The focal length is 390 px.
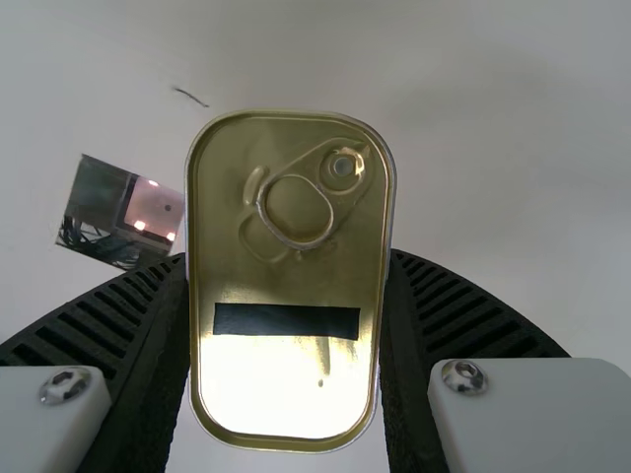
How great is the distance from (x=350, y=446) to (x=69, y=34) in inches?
12.06

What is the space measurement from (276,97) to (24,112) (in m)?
0.154

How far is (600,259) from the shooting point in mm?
228

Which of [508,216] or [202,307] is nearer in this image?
[202,307]

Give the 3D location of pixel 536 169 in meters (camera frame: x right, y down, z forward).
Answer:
(0.128, -0.038, 0.223)

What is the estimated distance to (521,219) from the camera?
0.746ft

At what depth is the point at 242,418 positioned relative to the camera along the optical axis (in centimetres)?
10.8

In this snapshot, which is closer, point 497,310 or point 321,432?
point 497,310

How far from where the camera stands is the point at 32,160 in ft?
0.771

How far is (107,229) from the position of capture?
0.239 metres

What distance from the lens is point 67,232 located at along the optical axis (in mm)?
241

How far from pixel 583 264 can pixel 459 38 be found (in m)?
0.151

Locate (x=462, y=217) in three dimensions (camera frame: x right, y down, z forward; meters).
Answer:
(0.087, -0.011, 0.229)

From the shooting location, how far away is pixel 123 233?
0.239 meters

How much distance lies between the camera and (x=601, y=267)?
9.02 inches

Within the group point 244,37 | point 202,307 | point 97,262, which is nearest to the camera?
point 202,307

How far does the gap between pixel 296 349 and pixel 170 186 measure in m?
0.164
